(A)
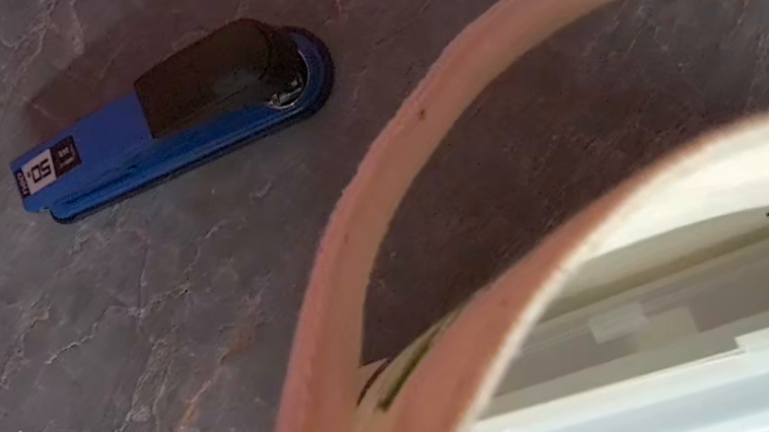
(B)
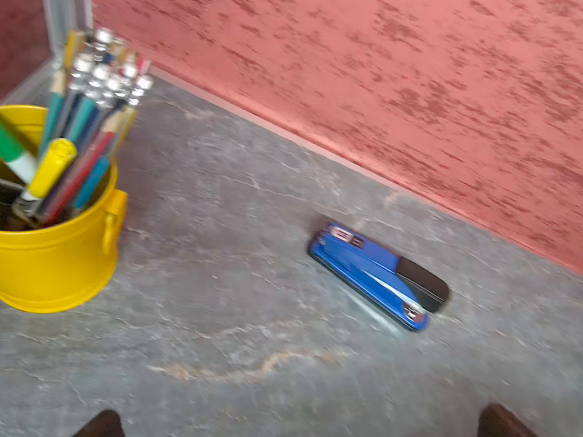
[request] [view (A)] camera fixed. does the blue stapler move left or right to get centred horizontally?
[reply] Right
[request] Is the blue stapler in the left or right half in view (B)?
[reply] Right
